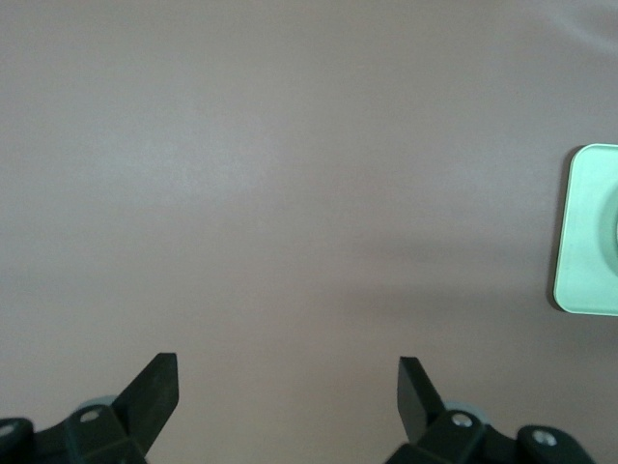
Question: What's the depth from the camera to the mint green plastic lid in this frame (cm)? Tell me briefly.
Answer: 59.2 cm or so.

